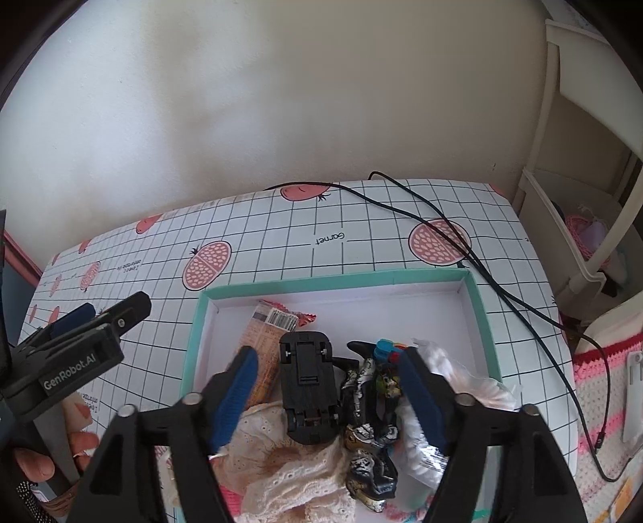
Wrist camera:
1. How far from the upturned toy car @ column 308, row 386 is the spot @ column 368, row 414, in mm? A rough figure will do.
The segment joining the spot @ column 368, row 414 and the upturned toy car @ column 308, row 386 has a length of 40 mm.
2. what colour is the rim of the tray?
the rim is a mint green colour.
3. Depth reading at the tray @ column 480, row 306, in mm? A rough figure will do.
The tray @ column 480, row 306 lies at roughly 156 mm from the camera.
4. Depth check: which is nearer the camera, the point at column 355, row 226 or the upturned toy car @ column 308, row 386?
Out of the point at column 355, row 226 and the upturned toy car @ column 308, row 386, closest to the camera is the upturned toy car @ column 308, row 386.
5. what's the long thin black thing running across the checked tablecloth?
a cable
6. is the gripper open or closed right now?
it's open
